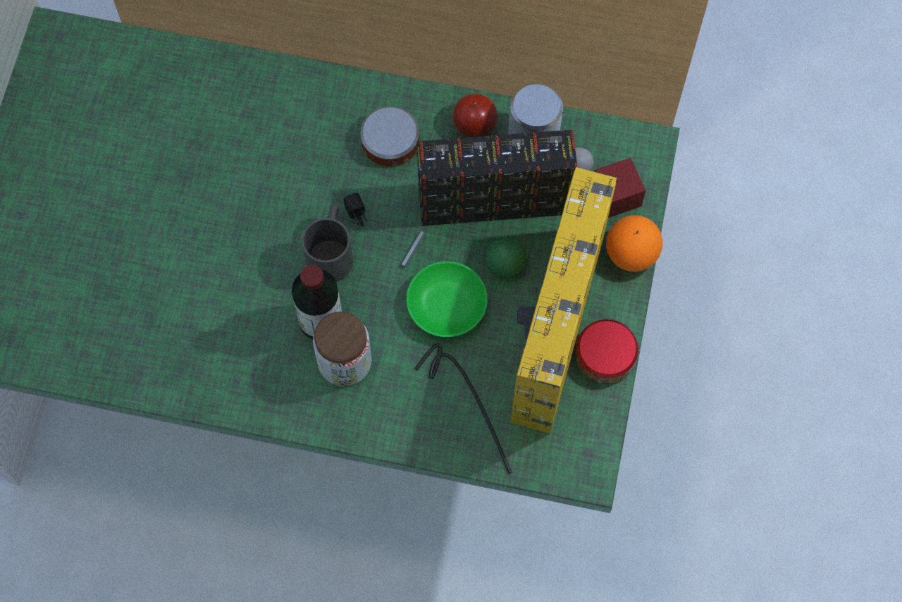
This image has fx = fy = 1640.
Question: Measure the box at <561, 300> to the point at <215, 429>, straight line.
Options: 0.31 meters | 0.53 meters | 0.11 meters | 0.19 meters
Answer: 0.53 meters

Question: Tell me how far into the scene the box at <561, 300> sits, measured from the camera.
Options: 9.56 meters | 2.09 meters | 4.47 meters
Answer: 2.09 meters

Question: Is the point at <769, 476> nearer to the camera than the point at <309, 252>, or the other way round?
Options: the point at <309, 252> | the point at <769, 476>
Answer: the point at <309, 252>

Question: Okay, how far behind the point at <215, 429> does the point at <502, 88> sit?
Options: 1.52 meters | 1.00 meters | 0.66 meters
Answer: 0.66 meters

